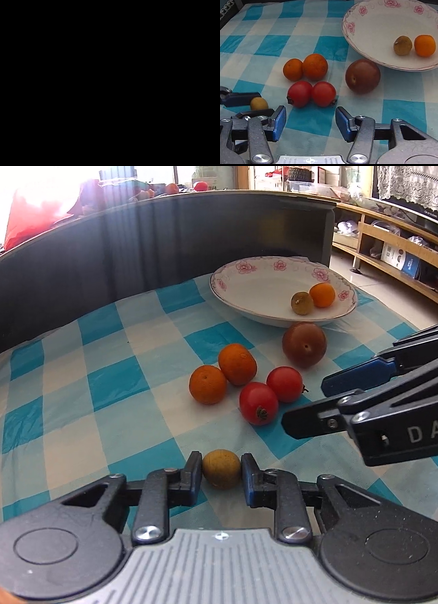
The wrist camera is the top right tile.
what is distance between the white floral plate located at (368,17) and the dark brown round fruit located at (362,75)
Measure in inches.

5.7 inches

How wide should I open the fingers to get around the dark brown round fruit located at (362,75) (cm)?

3.9 centimetres

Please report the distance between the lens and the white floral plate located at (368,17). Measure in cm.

26.7 centimetres

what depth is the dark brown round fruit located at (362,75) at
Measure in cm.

17.2 centimetres

